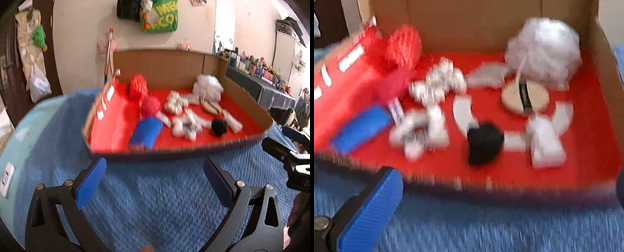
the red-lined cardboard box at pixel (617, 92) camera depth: 0.19 m
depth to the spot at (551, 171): 0.21 m
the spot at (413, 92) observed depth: 0.29 m
